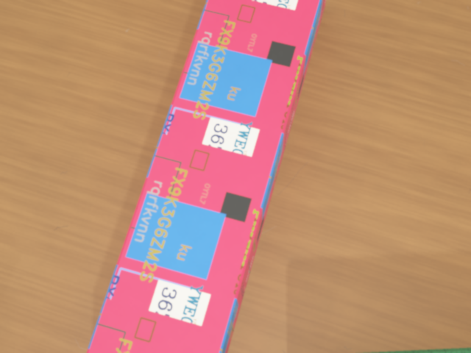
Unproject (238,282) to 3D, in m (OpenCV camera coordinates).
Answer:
(0.001, 0.037, 0.237)

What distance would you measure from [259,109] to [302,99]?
1.76 inches

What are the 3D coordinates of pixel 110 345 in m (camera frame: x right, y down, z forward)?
(-0.043, 0.058, 0.232)

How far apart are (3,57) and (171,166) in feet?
0.36

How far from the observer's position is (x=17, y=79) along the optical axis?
0.996 feet

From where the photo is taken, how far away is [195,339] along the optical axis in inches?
9.12

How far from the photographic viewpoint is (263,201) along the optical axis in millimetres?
246

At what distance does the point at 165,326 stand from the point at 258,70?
0.10 metres

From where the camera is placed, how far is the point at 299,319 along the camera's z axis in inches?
10.52

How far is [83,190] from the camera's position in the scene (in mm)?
287

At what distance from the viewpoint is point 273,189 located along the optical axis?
28.2cm

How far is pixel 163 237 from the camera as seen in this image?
0.24 meters

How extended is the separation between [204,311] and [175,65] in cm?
12.0

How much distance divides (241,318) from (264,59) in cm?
10.2

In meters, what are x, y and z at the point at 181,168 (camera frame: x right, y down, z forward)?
(-0.020, -0.003, 0.251)

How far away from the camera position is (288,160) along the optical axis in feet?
0.94

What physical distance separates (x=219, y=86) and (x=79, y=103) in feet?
0.24

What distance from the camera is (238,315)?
267mm
